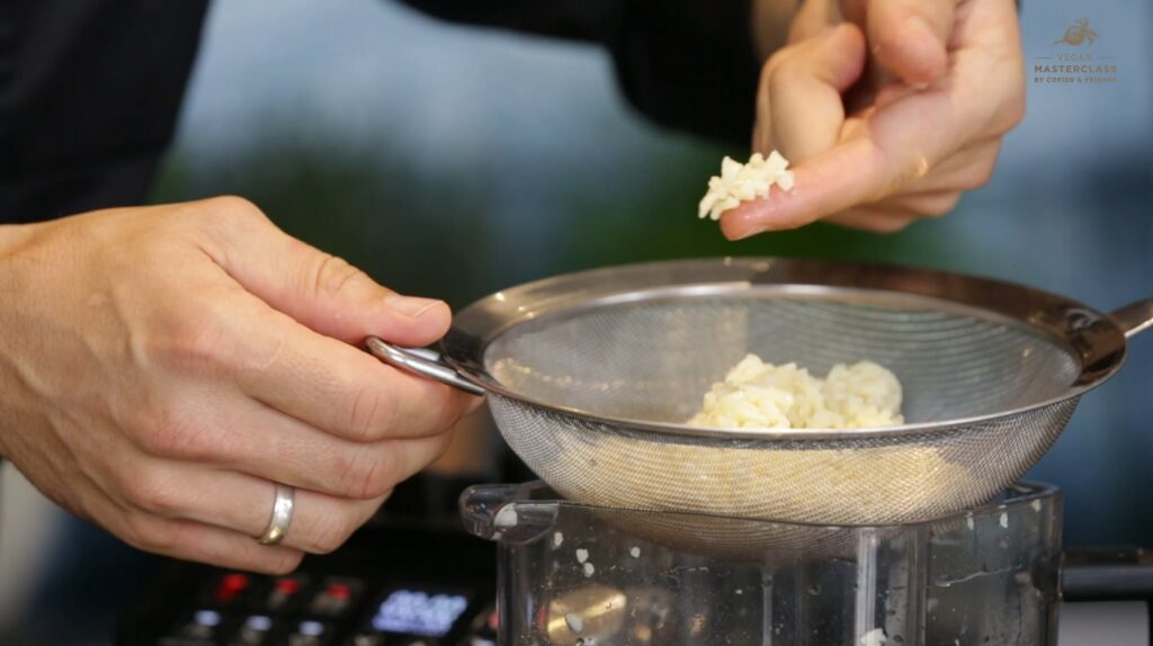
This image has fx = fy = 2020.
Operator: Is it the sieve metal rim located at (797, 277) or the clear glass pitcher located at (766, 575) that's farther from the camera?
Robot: I think the sieve metal rim.
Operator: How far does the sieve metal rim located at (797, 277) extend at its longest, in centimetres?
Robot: 19.8 cm end to end.
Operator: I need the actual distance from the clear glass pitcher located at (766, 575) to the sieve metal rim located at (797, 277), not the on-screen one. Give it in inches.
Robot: Roughly 6.4 in.
